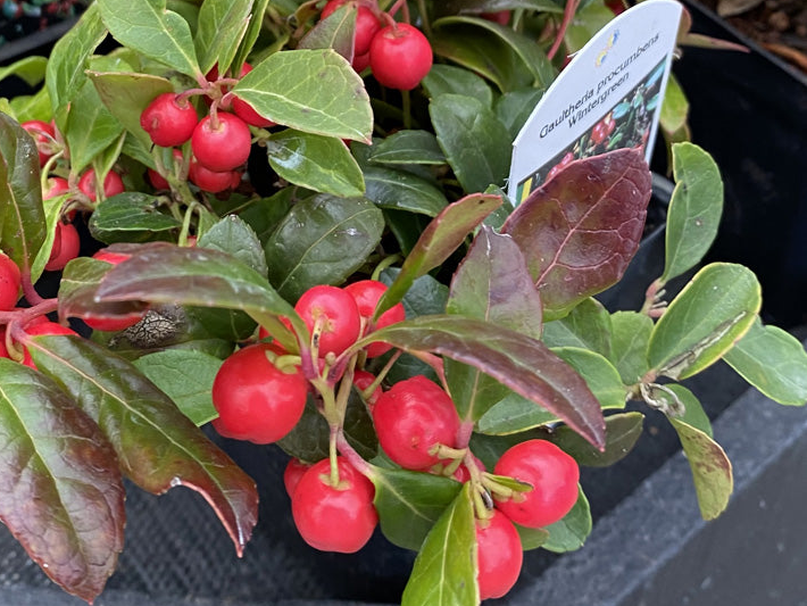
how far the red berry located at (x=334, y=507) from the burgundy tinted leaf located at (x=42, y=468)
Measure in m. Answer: 0.043 meters
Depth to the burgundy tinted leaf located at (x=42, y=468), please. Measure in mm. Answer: 247 millimeters
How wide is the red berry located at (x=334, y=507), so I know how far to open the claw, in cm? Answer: 1.2 centimeters
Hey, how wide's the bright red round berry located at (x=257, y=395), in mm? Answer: 14 millimeters
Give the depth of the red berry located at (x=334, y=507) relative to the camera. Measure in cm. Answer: 25.4 centimeters
